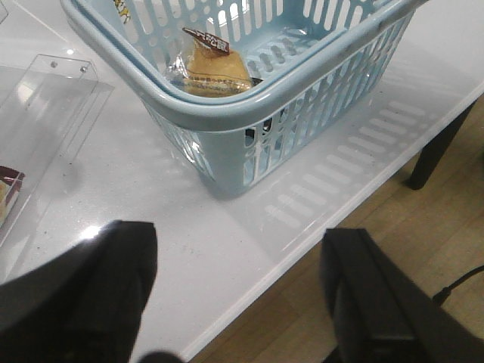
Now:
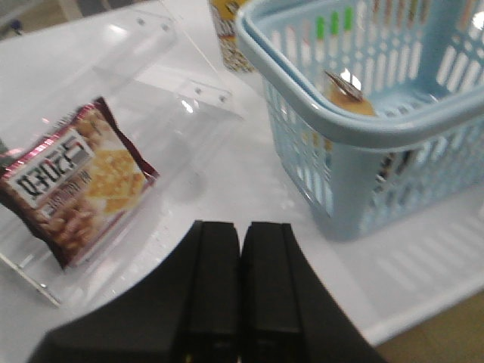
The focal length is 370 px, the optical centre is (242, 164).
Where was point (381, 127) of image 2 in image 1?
[226, 108]
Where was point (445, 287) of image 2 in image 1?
[325, 219]
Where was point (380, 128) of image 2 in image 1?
[226, 110]
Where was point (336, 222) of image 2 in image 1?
[222, 185]
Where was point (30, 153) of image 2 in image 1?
out of view
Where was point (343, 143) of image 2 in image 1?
[195, 129]
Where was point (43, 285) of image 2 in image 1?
out of view
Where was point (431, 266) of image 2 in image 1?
[312, 202]
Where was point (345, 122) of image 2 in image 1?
[191, 108]
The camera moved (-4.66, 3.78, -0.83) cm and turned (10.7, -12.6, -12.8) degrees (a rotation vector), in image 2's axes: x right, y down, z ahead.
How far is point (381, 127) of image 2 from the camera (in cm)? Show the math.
In image 1: (226, 108)
Lens distortion: small
Without the rotation = (226, 108) rotated by (-10.7, 12.6, 12.8) degrees = (313, 184)
Shift in x = 313 - 381 = -68 px
Pixels from centre = 313 - 242 = 71 px
Depth = (focal length * move right - pixels from centre * move ahead) / shift = (370 * (-4.66) - 71 * (-0.83)) / (-68) = (-1724.2 - (-58.93)) / (-68) = -1665.27 / (-68) = 24.5 cm
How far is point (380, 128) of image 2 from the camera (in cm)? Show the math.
In image 1: (226, 110)
Lens distortion: small
Without the rotation = (226, 110) rotated by (-10.7, 12.6, 12.8) degrees = (312, 186)
Shift in x = 312 - 380 = -68 px
Pixels from centre = 312 - 242 = 70 px
Depth = (focal length * move right - pixels from centre * move ahead) / shift = (370 * (-4.66) - 70 * (-0.83)) / (-68) = (-1724.2 - (-58.1)) / (-68) = -1666.1 / (-68) = 24.5 cm
